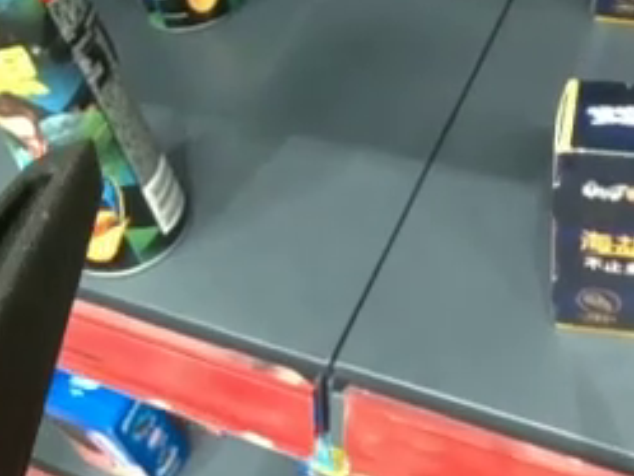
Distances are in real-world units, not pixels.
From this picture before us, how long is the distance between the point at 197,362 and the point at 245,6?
24.8 centimetres

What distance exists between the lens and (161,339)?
38.9 cm

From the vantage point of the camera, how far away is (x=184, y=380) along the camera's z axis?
39.3cm

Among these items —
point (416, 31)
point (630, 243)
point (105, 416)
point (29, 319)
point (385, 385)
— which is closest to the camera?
point (29, 319)

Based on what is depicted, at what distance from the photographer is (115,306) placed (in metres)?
0.404

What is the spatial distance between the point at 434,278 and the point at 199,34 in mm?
241

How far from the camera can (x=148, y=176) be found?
380 millimetres

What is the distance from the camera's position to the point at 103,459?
30.20 inches

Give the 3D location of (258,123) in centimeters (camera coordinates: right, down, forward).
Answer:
(-3.1, -6.3, 45.8)

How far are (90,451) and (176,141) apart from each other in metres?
0.415

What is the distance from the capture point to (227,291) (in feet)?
1.285

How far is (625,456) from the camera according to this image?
1.004 feet

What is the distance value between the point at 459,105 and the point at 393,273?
11.1 centimetres

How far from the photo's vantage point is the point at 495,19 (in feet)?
1.550

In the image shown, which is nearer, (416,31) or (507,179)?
(507,179)

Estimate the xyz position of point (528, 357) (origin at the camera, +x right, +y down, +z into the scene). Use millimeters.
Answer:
(86, 48, 338)

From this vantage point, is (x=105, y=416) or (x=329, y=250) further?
(x=105, y=416)

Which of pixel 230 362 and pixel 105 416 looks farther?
pixel 105 416

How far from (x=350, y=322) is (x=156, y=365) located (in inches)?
3.77

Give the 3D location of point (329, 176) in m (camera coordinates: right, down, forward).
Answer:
(0.007, -0.032, 0.423)

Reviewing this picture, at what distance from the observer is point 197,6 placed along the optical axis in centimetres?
50.8

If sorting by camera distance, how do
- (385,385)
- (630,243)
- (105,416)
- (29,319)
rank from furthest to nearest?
(105,416), (385,385), (630,243), (29,319)

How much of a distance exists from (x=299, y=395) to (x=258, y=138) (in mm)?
151
